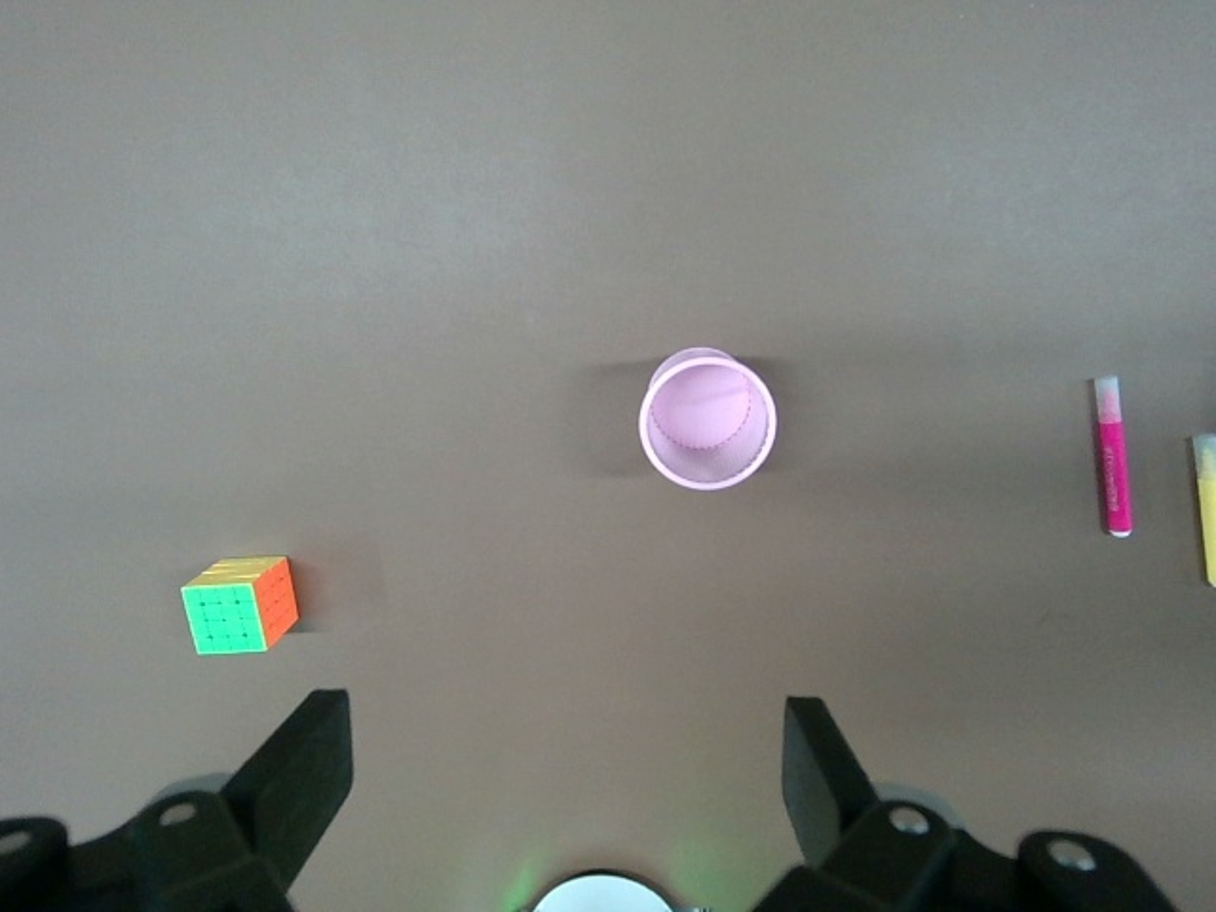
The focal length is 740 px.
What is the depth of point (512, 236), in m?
0.557
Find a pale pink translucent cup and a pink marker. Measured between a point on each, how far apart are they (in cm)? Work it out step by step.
Pale pink translucent cup: pixel (707, 422), depth ≈ 58.0 cm
Pink marker: pixel (1116, 493), depth ≈ 58.0 cm
Difference across the image ≈ 33.0 cm
Depth difference = 58.0 − 58.0 = 0.0 cm
Distance = √(difference across the image² + depth difference²) = √(33.0² + 0.0²) = 33.0 cm
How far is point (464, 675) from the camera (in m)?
0.652
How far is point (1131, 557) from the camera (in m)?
0.602
